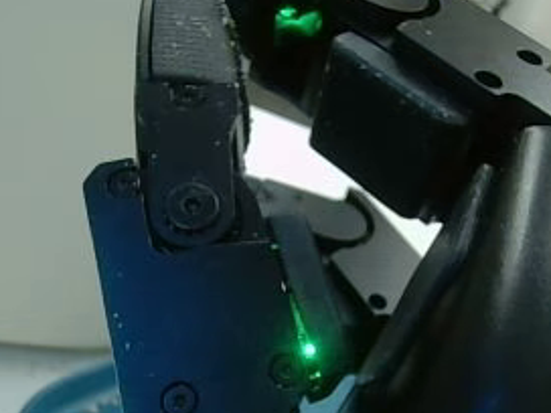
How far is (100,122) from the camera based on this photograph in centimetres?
22.6

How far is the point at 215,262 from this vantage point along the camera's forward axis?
77 mm

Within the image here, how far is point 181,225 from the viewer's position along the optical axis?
78 millimetres

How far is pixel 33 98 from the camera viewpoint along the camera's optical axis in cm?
21.9

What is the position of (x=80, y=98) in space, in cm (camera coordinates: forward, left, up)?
(22.0, 6.6, 3.6)

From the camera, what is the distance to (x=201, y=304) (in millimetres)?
76

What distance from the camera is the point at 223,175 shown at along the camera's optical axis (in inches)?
3.14

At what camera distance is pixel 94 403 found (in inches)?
10.34

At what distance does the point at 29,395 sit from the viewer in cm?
26.4

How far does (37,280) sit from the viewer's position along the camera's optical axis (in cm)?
26.3
